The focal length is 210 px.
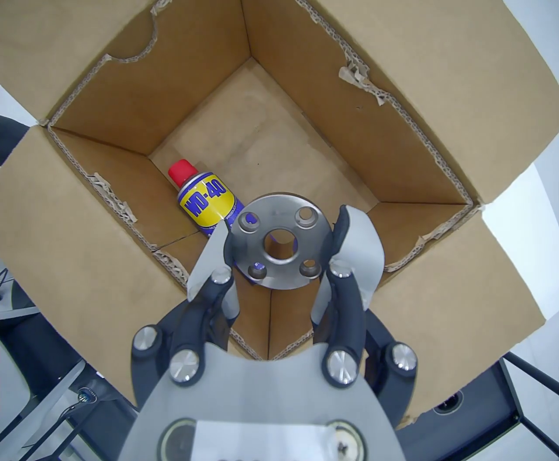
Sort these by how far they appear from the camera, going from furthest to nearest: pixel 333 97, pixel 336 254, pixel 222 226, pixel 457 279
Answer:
1. pixel 333 97
2. pixel 457 279
3. pixel 222 226
4. pixel 336 254

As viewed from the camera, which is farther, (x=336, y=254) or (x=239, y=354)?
(x=239, y=354)

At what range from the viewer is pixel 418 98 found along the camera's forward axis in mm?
149

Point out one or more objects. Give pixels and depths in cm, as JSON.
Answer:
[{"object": "cardboard box", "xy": [380, 109], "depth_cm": 17.0}, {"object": "round metal flange", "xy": [283, 274], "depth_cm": 11.4}]

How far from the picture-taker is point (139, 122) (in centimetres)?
25.3

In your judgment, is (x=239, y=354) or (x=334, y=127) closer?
(x=239, y=354)

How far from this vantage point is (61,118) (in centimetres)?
17.8

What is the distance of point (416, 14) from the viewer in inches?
5.51

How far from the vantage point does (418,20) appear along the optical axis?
0.461ft

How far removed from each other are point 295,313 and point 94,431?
1.453 meters

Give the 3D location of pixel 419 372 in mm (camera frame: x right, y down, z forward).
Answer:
(132, 130, 170)

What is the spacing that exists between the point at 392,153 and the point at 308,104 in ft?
0.434

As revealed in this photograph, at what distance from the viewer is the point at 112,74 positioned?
18.1 cm

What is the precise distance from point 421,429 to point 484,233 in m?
0.822

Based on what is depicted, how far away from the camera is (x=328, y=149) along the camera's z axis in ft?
1.003

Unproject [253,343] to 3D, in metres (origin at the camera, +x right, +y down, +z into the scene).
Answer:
(-0.015, 0.114, 0.194)

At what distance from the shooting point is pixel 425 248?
168 millimetres

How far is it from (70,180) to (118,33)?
0.424ft
